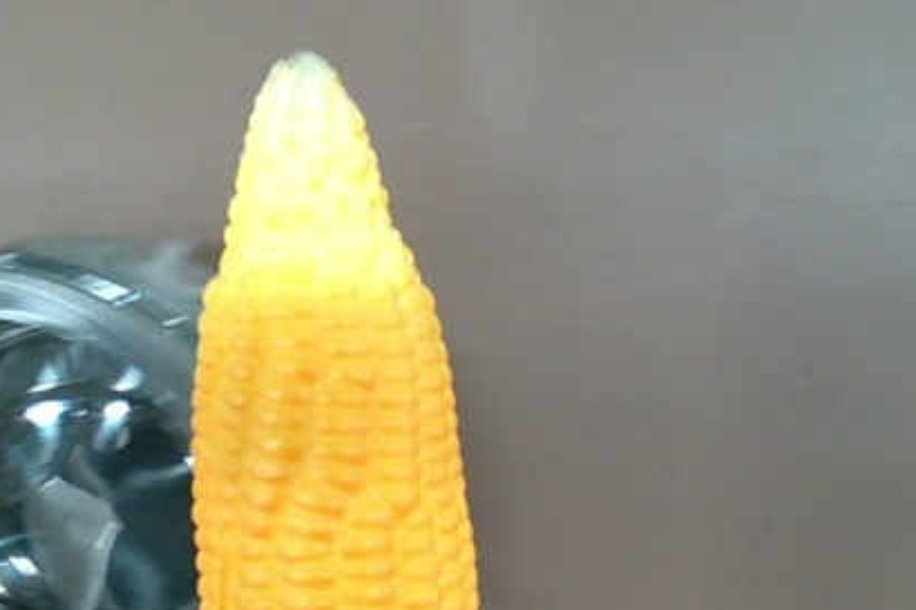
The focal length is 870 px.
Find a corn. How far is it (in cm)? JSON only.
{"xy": [329, 492], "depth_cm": 13.2}
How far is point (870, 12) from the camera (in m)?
0.359
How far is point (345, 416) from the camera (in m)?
0.132
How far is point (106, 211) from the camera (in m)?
0.421
